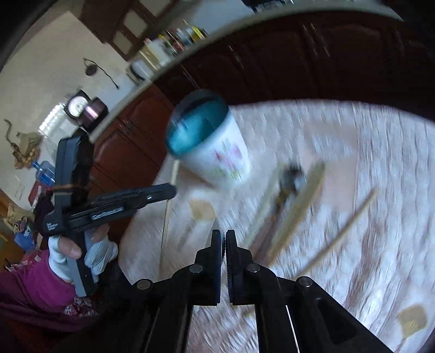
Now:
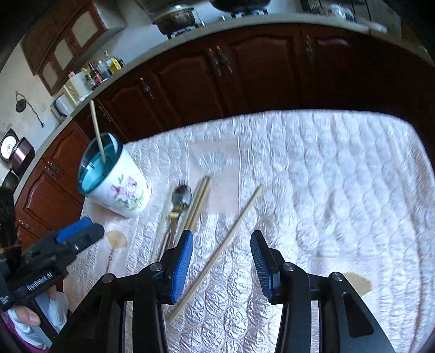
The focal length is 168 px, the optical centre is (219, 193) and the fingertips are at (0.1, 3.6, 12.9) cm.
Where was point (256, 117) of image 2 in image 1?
[376, 111]
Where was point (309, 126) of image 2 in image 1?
[422, 136]
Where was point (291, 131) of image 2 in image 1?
[407, 136]
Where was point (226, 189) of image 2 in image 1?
[341, 182]
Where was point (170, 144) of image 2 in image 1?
[280, 116]
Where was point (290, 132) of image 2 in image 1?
[407, 137]
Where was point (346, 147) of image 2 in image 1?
out of view
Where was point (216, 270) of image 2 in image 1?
[318, 270]
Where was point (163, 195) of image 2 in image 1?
[268, 172]
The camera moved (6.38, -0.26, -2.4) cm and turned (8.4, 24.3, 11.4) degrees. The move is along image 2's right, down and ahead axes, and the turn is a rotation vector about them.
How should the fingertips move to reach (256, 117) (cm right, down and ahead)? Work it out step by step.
In image 1: (376, 111)
Lens distortion: too large to triangulate
Depth by eye ≈ 26.6 cm
Right of the camera ≈ 6.5 cm
Down from the camera ≈ -13.1 cm
Offset = (right, down, depth) - fingertips = (6.5, -13.1, 26.6) - (0.1, 3.6, 12.9) = (6.4, -16.7, 13.7) cm
Between the fingers? no
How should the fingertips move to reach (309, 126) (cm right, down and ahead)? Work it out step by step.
In image 1: (422, 136)
Lens distortion: too large to triangulate
Depth by eye ≈ 23.1 cm
Right of the camera ≈ 14.8 cm
Down from the camera ≈ -11.0 cm
Offset = (right, down, depth) - fingertips = (14.8, -11.0, 23.1) - (0.1, 3.6, 12.9) = (14.7, -14.6, 10.2) cm
Between the fingers? no
